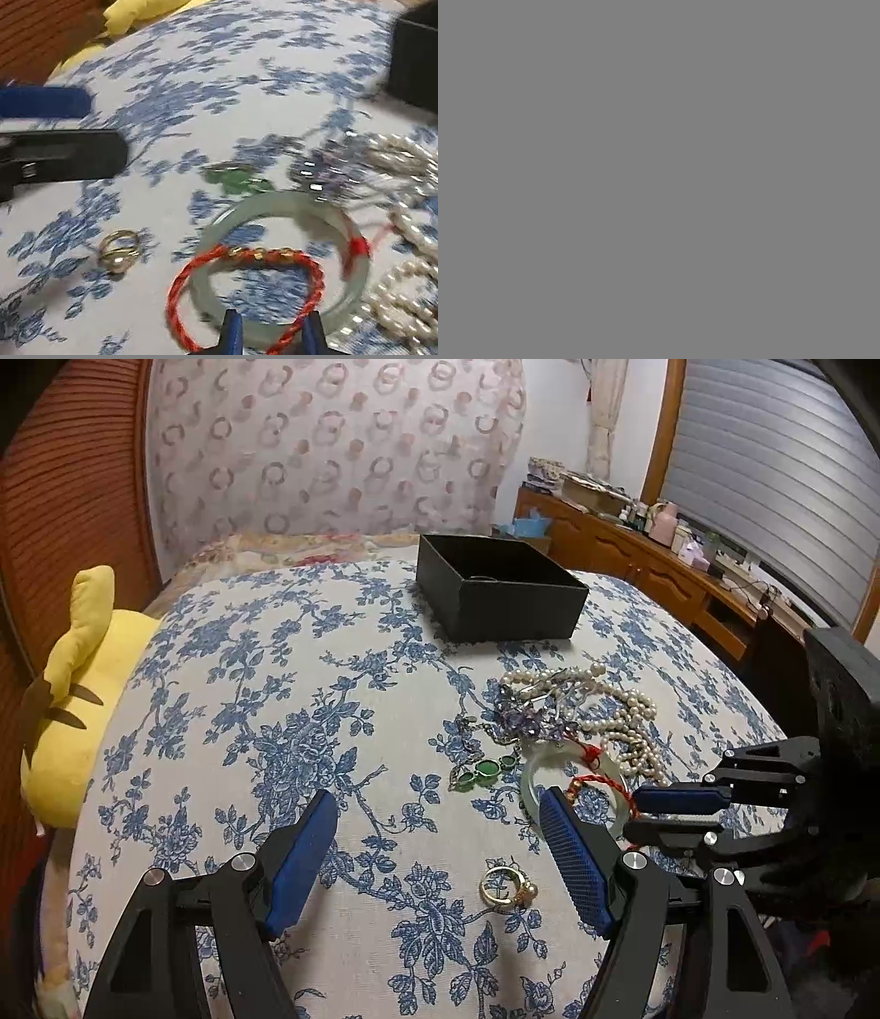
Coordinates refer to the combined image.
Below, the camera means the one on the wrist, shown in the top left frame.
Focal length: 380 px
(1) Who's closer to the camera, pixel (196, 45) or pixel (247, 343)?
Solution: pixel (247, 343)
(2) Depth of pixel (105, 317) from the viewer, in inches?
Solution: 5.8
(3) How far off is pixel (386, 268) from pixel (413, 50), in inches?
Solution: 5.6
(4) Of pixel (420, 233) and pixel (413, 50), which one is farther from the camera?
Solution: pixel (413, 50)
